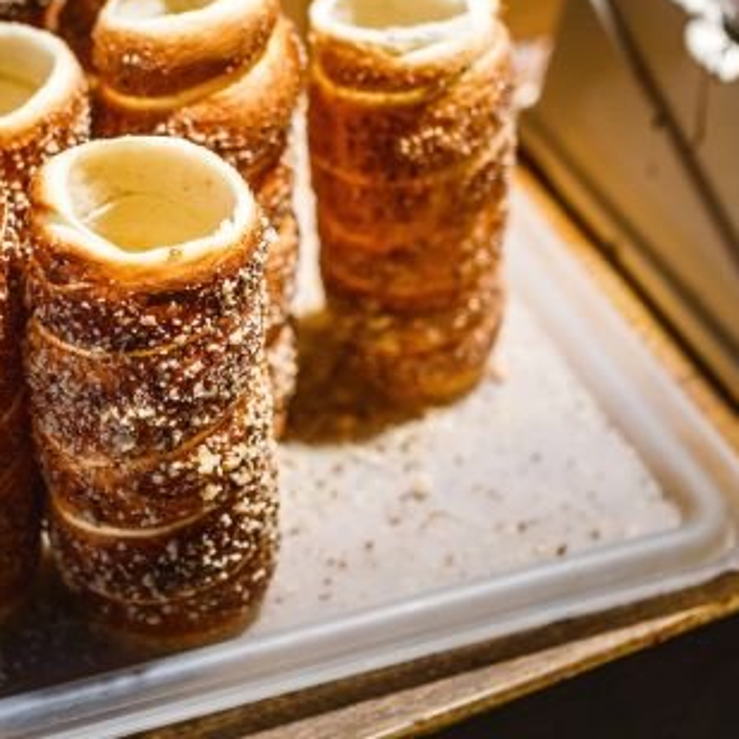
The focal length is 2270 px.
Tell me the distance from the viewpoint to the spot at column 333, row 584. -> Approximately 69.5 cm.
What's the depth of the hollow pastry opening at column 147, row 199 in this frame? -> About 62.1 cm from the camera.
What is the true 3D distance from the hollow pastry opening at column 147, row 199 to the spot at column 39, row 536? -> It's about 12.2 cm.
